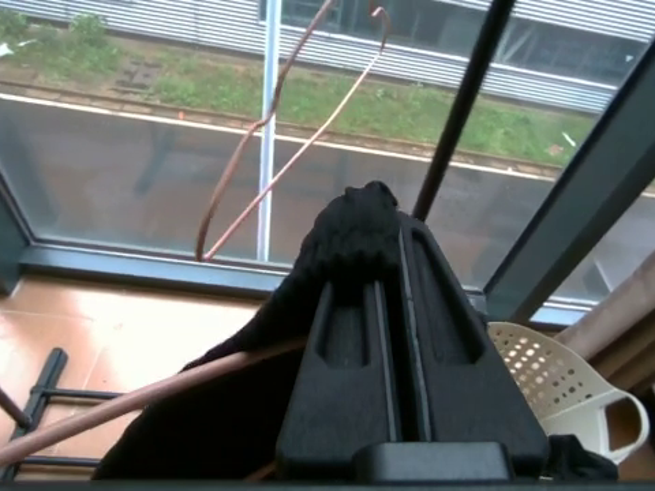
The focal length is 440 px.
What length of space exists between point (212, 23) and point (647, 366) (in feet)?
4.563

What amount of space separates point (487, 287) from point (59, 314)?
52.73 inches

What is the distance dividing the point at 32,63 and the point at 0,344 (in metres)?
0.753

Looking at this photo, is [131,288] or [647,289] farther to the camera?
[131,288]

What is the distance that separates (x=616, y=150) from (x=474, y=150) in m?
0.301

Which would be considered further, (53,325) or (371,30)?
(53,325)

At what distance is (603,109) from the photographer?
0.933 meters

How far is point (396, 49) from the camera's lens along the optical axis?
876 millimetres

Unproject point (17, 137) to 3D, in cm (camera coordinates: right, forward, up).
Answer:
(-77.1, 111.8, 27.0)

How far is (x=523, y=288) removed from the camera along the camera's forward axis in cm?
123.6

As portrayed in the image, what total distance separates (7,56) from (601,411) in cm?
156.6

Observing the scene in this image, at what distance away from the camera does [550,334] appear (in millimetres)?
1517

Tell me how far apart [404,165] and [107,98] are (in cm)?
71.5

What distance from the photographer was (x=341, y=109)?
3.162 feet

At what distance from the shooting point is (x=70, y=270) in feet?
4.472

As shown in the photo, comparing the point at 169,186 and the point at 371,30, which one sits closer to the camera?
the point at 371,30

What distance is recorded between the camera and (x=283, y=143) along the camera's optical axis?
1084 millimetres

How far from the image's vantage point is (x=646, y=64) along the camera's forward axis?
806 mm

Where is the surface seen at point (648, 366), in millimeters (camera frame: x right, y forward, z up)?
(895, 1166, -337)

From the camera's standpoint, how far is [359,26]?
844mm

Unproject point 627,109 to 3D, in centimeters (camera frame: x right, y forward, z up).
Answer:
(61.1, 86.0, 27.8)
